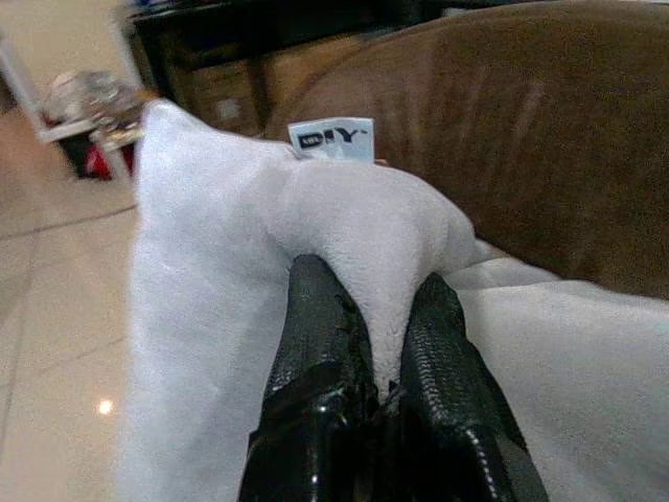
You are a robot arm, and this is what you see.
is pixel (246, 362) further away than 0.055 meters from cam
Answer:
Yes
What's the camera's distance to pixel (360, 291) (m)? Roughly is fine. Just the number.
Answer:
0.07
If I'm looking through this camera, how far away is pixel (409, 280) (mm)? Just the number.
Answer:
72
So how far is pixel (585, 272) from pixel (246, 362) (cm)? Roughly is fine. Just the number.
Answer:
62
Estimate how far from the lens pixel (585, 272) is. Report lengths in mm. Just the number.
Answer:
602
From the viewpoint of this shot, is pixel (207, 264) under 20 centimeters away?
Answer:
Yes
